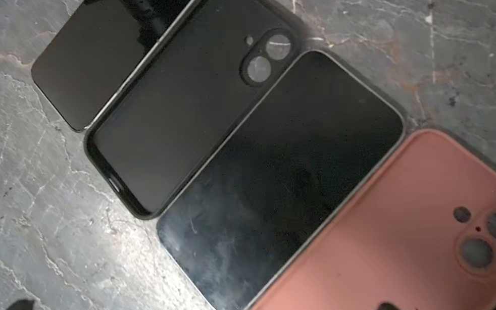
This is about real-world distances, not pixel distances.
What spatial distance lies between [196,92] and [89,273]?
131 millimetres

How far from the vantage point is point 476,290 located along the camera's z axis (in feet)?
0.626

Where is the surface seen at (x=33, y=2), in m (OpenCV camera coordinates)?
(-0.170, -0.111, 0.240)

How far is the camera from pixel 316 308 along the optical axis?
0.199 m

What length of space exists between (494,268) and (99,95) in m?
0.244

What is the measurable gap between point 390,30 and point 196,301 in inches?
7.47

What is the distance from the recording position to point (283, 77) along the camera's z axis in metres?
0.210

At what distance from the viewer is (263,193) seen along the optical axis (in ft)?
0.674

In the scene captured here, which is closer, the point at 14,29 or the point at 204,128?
the point at 204,128

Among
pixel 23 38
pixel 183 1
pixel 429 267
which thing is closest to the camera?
pixel 429 267

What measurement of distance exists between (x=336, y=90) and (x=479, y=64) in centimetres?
7.6

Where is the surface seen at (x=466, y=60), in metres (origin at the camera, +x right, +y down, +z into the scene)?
(0.120, -0.050, 0.202)

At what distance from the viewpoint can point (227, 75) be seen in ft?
0.701

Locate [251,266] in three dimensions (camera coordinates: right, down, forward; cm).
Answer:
(0.0, 5.9, 20.3)

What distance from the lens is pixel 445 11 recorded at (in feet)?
0.672

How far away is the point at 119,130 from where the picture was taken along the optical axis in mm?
220

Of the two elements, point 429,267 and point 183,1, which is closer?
point 429,267

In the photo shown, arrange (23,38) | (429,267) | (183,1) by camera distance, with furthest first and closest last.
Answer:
(23,38), (183,1), (429,267)

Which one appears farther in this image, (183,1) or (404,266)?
(183,1)

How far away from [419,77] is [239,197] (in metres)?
0.122

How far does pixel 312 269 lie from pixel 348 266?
0.019 m

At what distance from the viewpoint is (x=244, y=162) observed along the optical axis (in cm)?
20.8

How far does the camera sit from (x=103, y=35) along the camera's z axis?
225mm
